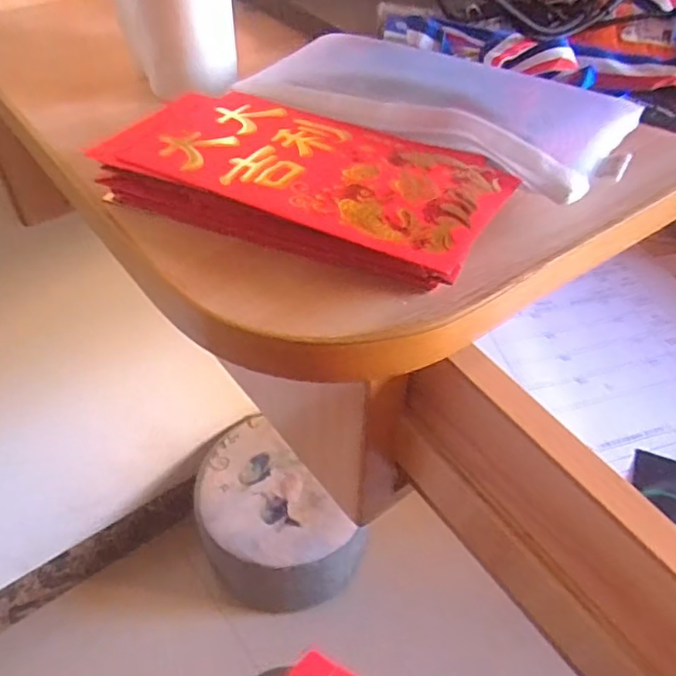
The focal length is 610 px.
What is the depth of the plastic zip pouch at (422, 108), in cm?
32.6
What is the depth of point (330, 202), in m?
0.279
